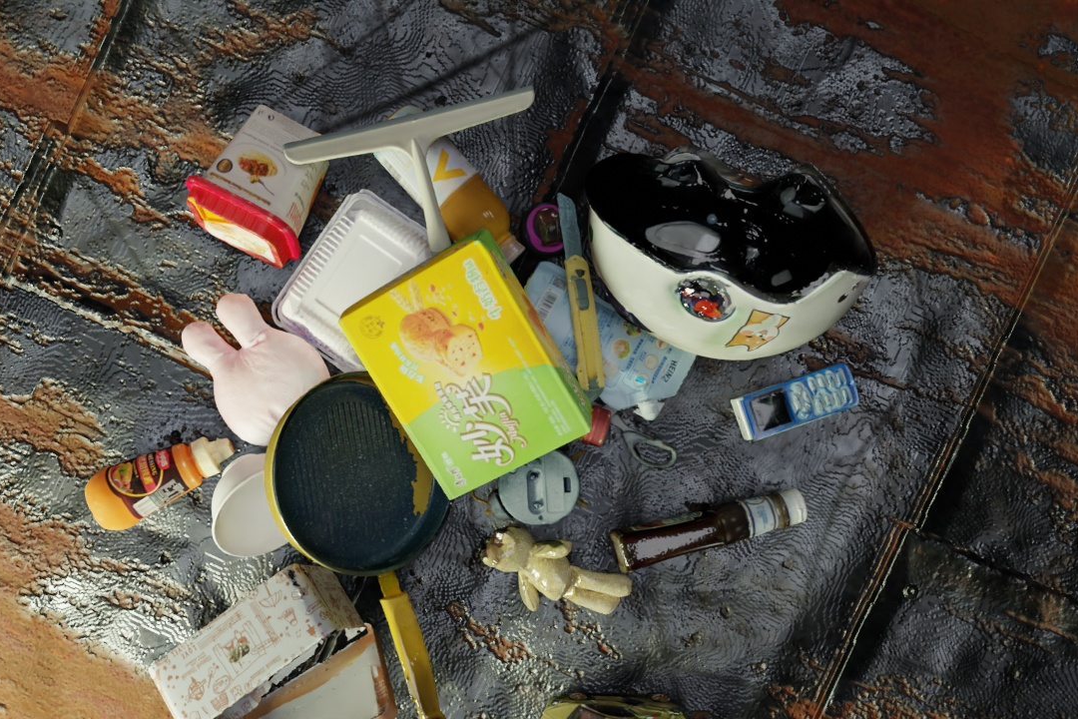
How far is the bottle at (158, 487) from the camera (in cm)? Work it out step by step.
Opposite edges: (90, 511), (230, 441)
Real size ~ 16.1 cm
Apparent size = sqrt((230 - 90)**2 + (511 - 441)**2) = 157 px
Focal length ~ 920 px
Distance = focal length * real size / apparent size = 920 * 16.1 / 157 = 94.3 cm
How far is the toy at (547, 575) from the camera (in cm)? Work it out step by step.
Opposite edges: (488, 539), (612, 612)
Real size ~ 14.8 cm
Apparent size = sqrt((612 - 488)**2 + (612 - 539)**2) = 144 px
Distance = focal length * real size / apparent size = 920 * 14.8 / 144 = 94.6 cm
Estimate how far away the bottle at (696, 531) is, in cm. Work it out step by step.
Opposite edges: (615, 553), (806, 504)
Real size ~ 20.0 cm
Apparent size = sqrt((806 - 615)**2 + (553 - 504)**2) = 197 px
Distance = focal length * real size / apparent size = 920 * 20.0 / 197 = 93.4 cm
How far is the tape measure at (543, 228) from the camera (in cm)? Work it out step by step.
Opposite edges: (544, 202), (544, 254)
Real size ~ 5.3 cm
Apparent size = 254 - 202 = 52 px
Distance = focal length * real size / apparent size = 920 * 5.3 / 52 = 93.8 cm
